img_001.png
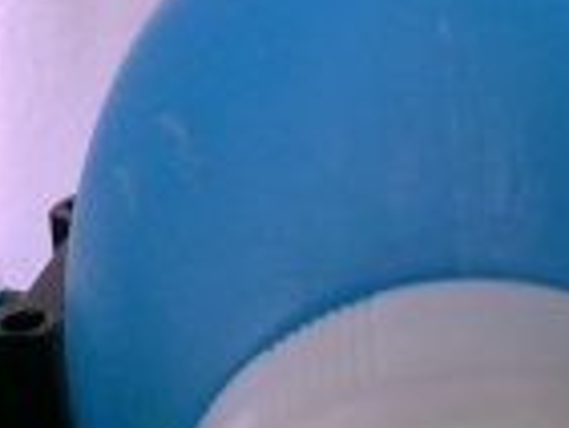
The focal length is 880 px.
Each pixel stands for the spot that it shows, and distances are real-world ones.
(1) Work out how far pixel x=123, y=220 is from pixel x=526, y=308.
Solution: 4.1 cm
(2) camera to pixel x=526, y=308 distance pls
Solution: 7.2 cm
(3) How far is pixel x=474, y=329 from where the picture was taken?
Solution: 6.9 cm
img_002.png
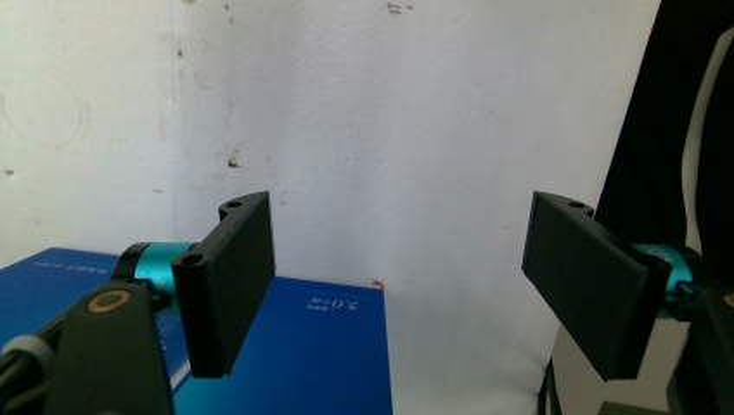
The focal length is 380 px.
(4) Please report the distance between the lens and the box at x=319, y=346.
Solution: 20.8 cm
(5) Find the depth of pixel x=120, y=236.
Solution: 26.9 cm
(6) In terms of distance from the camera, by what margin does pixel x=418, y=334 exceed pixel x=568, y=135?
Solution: 4.2 cm
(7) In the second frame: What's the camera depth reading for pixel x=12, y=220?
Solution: 26.6 cm
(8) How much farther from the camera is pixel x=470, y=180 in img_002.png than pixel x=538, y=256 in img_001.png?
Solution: 18.2 cm
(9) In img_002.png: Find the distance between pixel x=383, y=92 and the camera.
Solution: 24.5 cm
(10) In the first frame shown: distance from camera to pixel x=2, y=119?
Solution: 30.6 cm
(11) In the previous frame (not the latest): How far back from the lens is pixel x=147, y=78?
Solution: 9.4 cm
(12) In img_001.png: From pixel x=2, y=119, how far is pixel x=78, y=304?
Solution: 22.8 cm
